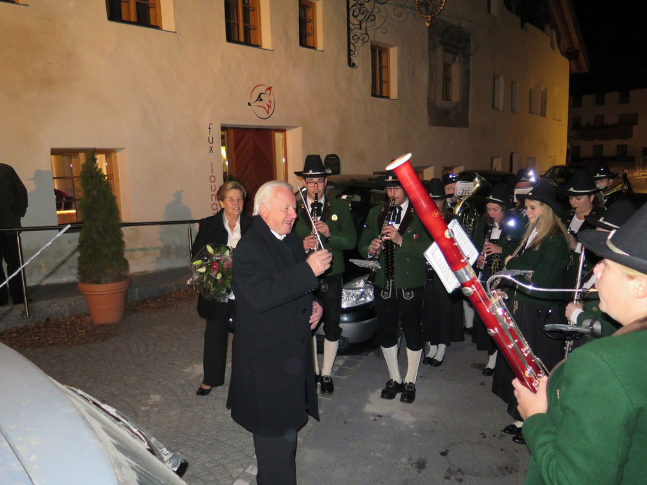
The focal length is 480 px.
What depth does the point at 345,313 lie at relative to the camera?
509 centimetres

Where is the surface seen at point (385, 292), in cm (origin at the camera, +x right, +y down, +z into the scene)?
(60, 48, 464)

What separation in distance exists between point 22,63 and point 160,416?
6.32m

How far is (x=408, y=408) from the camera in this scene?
461cm

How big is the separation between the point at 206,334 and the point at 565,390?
3.91 meters

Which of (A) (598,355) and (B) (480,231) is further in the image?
(B) (480,231)

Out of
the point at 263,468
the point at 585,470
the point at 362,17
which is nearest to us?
the point at 585,470

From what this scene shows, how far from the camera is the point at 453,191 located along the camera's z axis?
7363 millimetres

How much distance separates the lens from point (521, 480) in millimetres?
3553

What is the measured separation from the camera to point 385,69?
1495 cm

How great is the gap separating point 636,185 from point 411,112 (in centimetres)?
3258

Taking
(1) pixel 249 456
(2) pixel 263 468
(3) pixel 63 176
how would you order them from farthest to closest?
(3) pixel 63 176 > (1) pixel 249 456 > (2) pixel 263 468

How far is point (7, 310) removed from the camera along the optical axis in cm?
685

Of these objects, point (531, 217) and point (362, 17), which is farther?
point (362, 17)

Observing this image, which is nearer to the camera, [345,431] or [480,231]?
[345,431]

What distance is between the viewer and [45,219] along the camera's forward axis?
8133 mm

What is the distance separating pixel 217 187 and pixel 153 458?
8658mm

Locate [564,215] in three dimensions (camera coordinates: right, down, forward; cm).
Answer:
(277, -31, 557)

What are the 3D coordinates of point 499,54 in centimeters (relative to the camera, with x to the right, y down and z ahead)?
(735, -784, 2019)

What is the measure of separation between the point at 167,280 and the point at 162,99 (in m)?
3.49

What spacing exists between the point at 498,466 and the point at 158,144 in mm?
8083

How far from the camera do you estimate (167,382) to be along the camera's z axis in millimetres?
5184

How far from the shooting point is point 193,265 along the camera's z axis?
4.54 m
